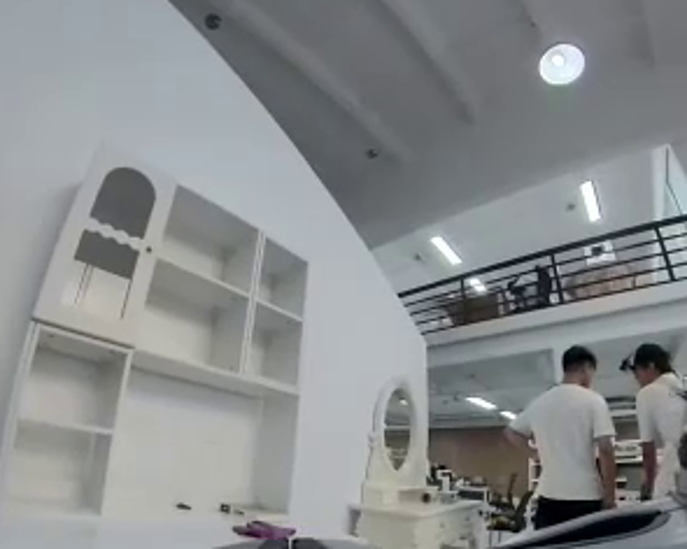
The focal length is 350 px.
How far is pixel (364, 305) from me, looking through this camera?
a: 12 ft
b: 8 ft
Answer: b
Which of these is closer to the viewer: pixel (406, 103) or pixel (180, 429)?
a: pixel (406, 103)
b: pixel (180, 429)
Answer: b
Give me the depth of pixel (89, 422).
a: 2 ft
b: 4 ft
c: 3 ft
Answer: c
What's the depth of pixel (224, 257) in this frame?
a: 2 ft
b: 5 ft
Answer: b
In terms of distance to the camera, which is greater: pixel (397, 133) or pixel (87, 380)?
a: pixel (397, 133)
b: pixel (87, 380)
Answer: a
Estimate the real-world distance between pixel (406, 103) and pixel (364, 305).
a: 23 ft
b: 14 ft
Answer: b
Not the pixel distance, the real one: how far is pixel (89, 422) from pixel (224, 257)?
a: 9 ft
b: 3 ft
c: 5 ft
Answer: b
